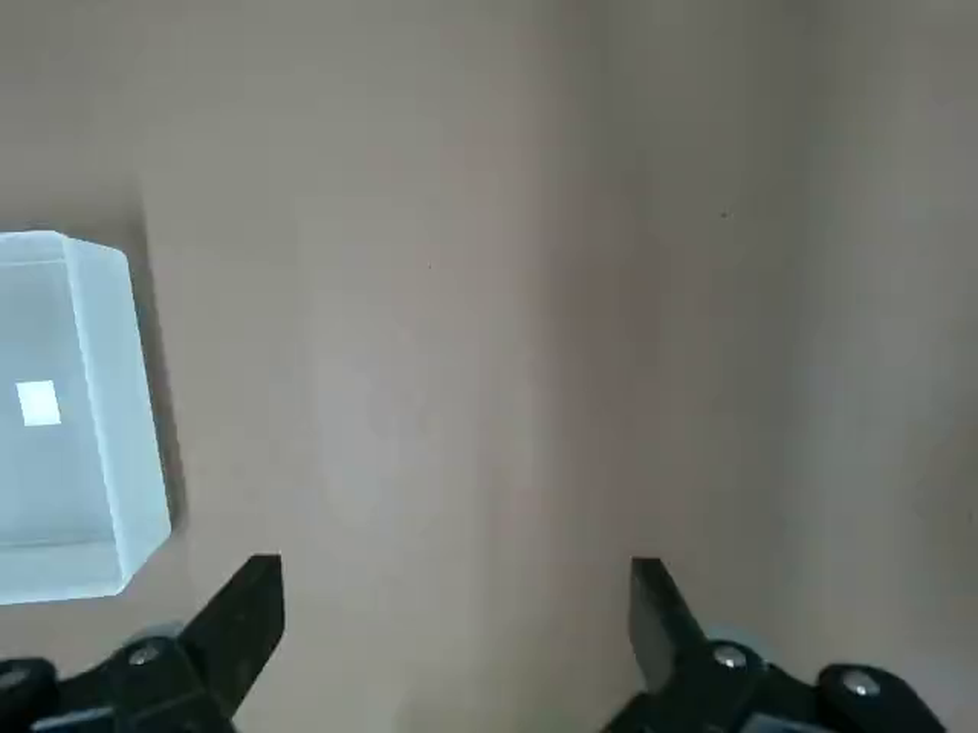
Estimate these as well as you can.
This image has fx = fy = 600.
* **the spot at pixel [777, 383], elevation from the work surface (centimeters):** 0.0
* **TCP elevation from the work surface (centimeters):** 45.8
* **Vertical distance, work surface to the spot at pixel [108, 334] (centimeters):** 6.1
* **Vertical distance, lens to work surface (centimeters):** 60.5
